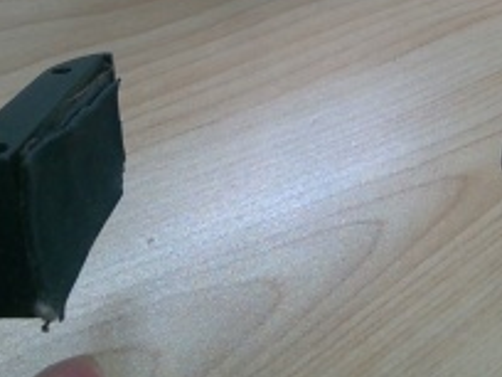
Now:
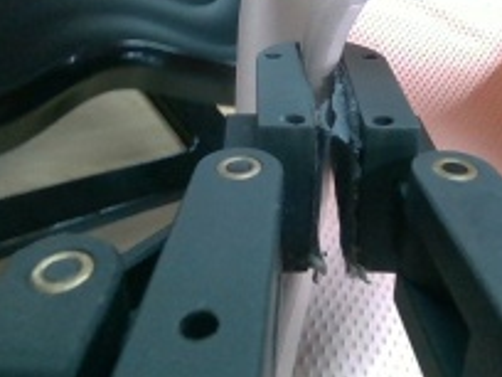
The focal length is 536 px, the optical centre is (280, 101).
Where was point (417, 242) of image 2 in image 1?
on the gripper
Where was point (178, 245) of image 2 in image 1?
on the gripper
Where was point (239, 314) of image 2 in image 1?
on the gripper
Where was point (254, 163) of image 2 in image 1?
on the gripper
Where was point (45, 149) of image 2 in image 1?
out of view
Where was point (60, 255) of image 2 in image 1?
on the gripper
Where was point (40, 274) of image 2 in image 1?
on the gripper
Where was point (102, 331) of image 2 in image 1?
on the gripper
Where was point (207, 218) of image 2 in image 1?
on the gripper
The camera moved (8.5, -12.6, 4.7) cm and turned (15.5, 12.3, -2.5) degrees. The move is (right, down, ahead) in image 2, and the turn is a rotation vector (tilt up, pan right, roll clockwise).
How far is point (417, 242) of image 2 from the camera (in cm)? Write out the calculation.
Match in image 1: it moves with the camera, so can't triangulate
Depth by eye ≈ 7.6 cm
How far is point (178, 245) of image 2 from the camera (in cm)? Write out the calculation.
Match in image 1: it moves with the camera, so can't triangulate
Depth by eye ≈ 6.1 cm
